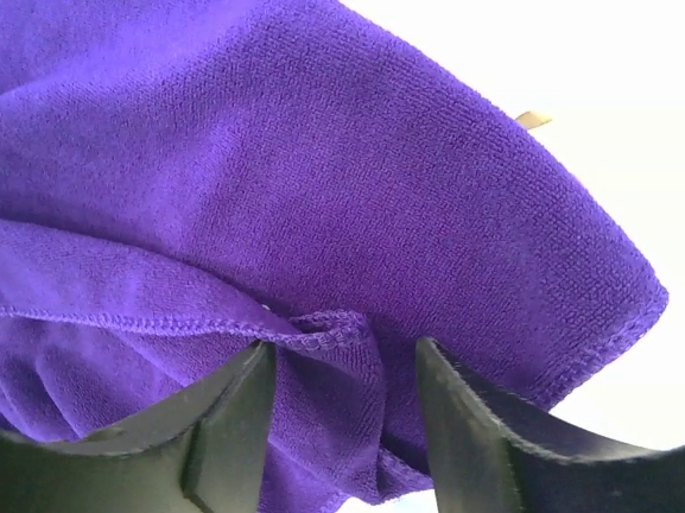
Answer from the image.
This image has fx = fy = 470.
required lateral move for the purple cloth at <185, 165> = left
the purple cloth at <185, 165> along-axis offset from fingertips = 46 millimeters
